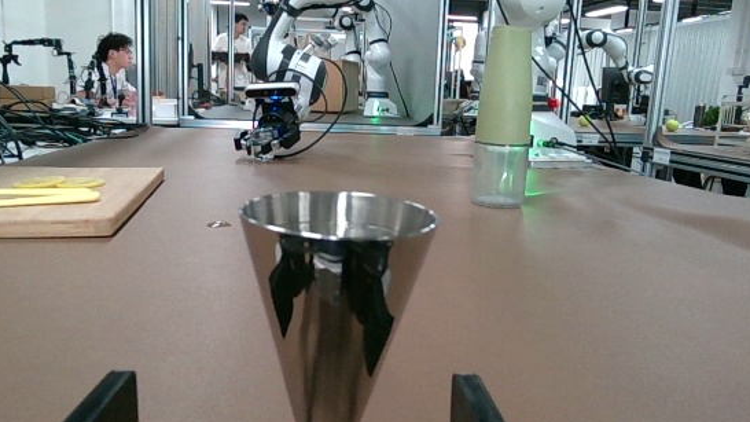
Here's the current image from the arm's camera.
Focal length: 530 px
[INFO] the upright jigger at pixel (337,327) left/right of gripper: Right
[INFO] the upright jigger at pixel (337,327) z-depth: 0.119 meters
